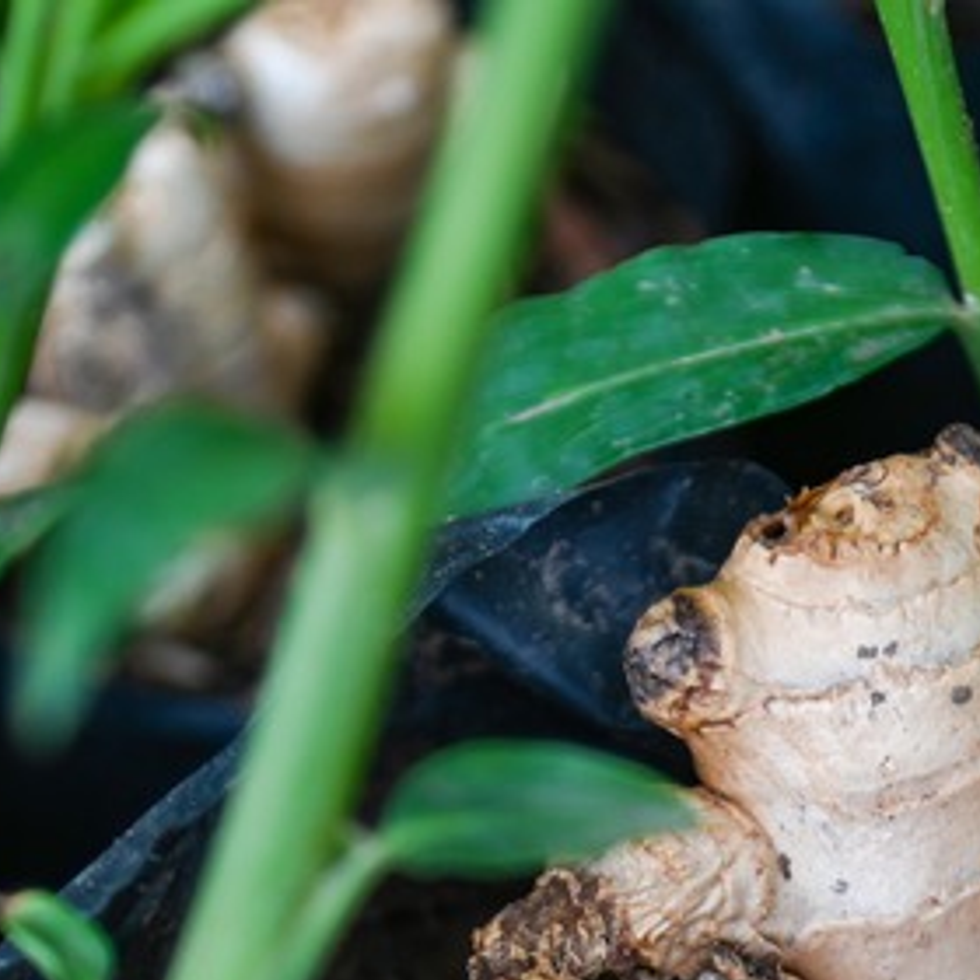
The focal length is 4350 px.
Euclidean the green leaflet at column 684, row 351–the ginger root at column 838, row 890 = 3 inches.
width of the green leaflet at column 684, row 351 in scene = 1 inch.
